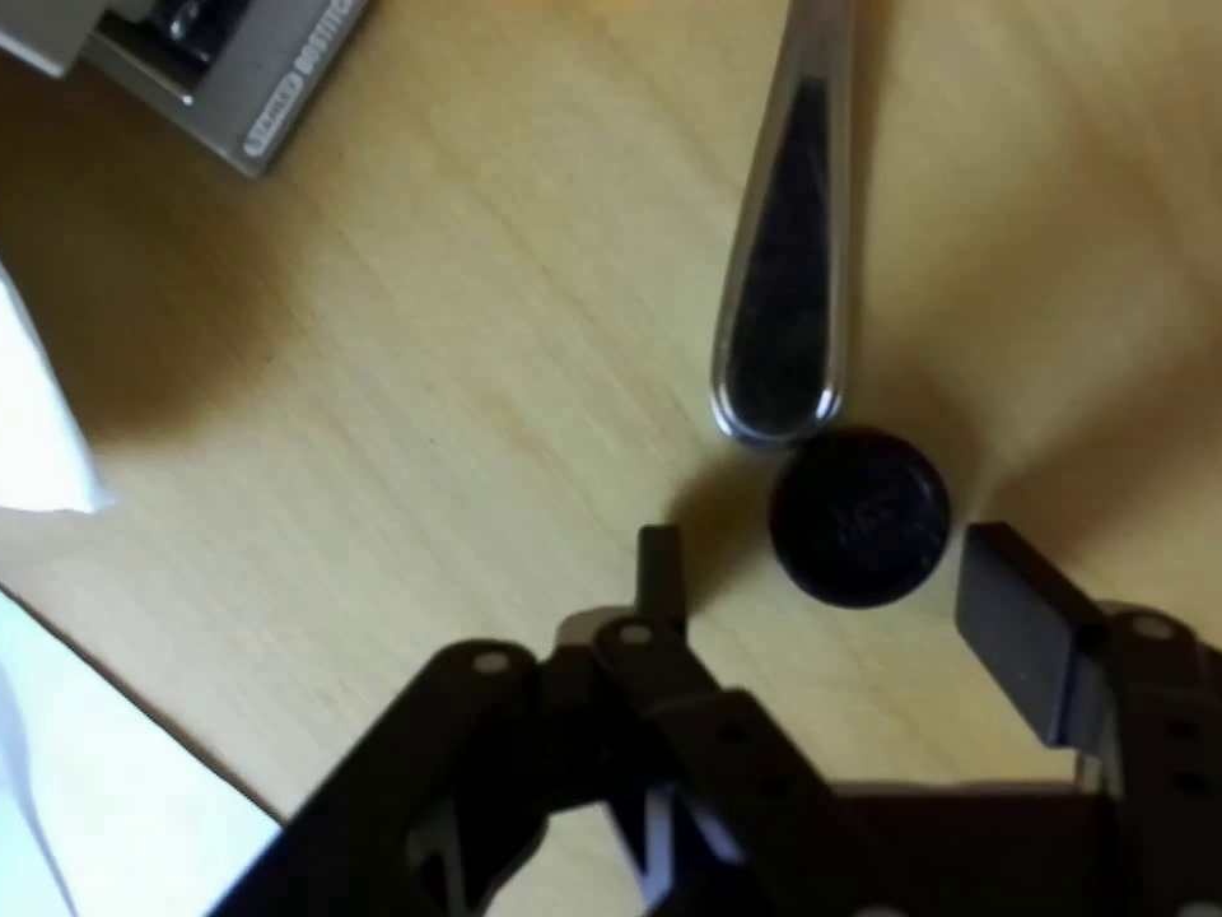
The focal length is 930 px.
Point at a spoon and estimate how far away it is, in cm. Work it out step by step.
Pixel: (794, 222)
Edge pixels: (738, 219), (852, 226)
Apparent size = sqrt((852 - 738)^2 + (226 - 219)^2) = 114 px
Physical size ≈ 1.9 cm
Distance = focal length * physical size / apparent size = 930 * 1.9 / 114 = 15.5 cm
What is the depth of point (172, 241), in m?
0.163
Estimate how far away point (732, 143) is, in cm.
15.8
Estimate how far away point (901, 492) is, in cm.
16.0
